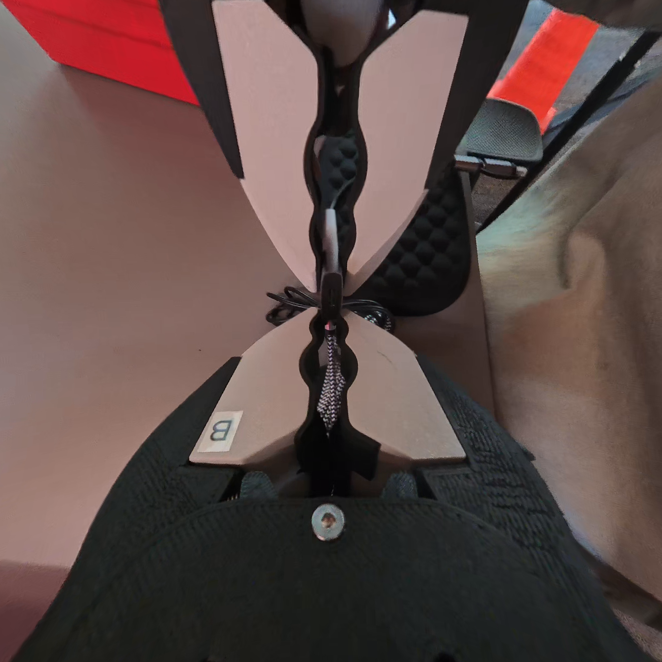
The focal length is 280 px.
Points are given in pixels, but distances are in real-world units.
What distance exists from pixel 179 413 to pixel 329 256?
0.083 meters

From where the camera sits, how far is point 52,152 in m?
0.258

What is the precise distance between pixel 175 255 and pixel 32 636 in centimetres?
23.4

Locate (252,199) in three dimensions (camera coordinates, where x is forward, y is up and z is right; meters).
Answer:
(0.099, 0.047, -0.028)

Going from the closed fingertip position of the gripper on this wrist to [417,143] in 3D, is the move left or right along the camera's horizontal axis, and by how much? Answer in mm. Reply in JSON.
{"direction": "right", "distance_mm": 28}

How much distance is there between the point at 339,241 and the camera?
0.721 ft

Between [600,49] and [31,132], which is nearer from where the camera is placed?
[31,132]

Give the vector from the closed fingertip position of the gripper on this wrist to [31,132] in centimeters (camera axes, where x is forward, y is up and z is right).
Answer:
(12.1, 17.9, -28.4)

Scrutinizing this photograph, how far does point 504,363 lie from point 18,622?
1.122ft

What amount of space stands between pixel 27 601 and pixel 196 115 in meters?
0.390

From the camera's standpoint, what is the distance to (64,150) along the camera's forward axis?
0.259m

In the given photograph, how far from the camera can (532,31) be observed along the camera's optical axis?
4.528ft

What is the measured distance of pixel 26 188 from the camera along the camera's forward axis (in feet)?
0.808

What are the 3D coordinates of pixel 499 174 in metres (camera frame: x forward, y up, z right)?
(0.289, 0.163, 0.175)

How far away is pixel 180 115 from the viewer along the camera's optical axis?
274 millimetres

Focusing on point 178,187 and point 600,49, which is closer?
point 178,187

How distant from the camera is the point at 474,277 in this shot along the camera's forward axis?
0.227 metres

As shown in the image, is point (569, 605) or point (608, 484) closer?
point (569, 605)

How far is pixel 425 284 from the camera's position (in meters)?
0.205

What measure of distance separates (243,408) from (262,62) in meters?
0.095

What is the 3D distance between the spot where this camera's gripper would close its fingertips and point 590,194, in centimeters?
24.4

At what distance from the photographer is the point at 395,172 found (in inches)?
3.64

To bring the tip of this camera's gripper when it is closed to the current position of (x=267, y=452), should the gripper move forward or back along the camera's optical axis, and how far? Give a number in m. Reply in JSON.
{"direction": "back", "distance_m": 0.079}

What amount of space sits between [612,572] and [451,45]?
0.281 m

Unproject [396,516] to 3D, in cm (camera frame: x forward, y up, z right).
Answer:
(5.0, -3.3, 1.2)

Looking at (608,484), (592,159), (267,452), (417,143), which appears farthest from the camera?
(592,159)

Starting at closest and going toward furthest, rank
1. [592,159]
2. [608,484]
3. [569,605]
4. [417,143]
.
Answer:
[569,605] < [417,143] < [608,484] < [592,159]
